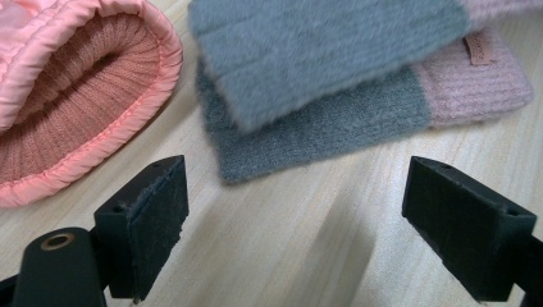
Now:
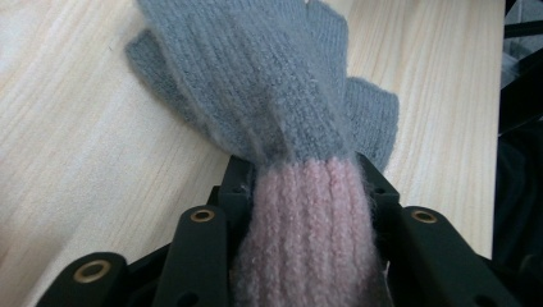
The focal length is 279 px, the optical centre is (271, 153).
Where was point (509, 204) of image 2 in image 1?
out of view
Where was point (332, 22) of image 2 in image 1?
out of view
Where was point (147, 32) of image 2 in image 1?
out of view
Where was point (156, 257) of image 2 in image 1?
on the gripper
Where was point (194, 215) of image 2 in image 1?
on the gripper
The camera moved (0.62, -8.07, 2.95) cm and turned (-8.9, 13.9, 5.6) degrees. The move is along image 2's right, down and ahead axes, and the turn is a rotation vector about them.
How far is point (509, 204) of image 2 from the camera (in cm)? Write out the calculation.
In image 1: out of view, so can't triangulate
Estimated depth: about 24.1 cm
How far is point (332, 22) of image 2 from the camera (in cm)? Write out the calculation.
In image 1: out of view, so can't triangulate
Estimated depth: about 13.6 cm
